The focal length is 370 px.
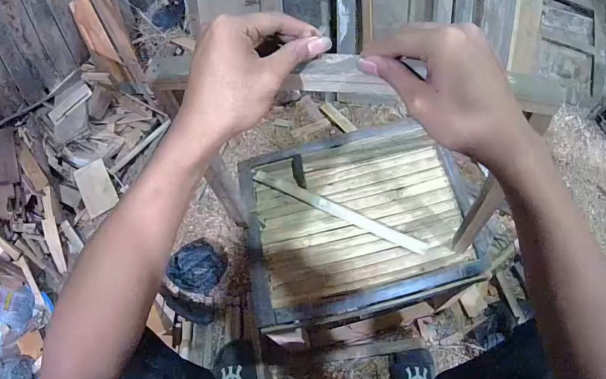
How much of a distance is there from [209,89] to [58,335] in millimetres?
230

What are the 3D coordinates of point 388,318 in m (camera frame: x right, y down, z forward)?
(0.205, 0.306, 0.828)

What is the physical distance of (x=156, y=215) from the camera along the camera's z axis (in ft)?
0.841

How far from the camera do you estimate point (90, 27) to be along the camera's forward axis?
1302 mm

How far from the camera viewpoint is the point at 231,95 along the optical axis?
251 mm

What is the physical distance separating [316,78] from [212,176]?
0.801 ft

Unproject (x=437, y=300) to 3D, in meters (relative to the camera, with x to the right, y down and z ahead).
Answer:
(0.317, 0.261, 0.799)

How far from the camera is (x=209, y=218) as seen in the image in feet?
3.609

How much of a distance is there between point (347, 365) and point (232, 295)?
0.355 metres

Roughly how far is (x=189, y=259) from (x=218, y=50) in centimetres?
85.7

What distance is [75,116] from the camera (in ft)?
3.937

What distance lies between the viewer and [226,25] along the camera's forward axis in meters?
0.242

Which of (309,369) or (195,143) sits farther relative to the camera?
(309,369)

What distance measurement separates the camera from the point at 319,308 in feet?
1.848

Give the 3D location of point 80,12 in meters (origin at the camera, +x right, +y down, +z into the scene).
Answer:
(-0.967, -0.776, 1.263)

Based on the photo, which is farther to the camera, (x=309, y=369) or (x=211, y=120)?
(x=309, y=369)

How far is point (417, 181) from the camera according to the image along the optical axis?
0.651 m

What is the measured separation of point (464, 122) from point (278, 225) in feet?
1.518

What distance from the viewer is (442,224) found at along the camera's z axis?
604 millimetres

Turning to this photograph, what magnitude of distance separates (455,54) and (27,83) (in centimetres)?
184.7
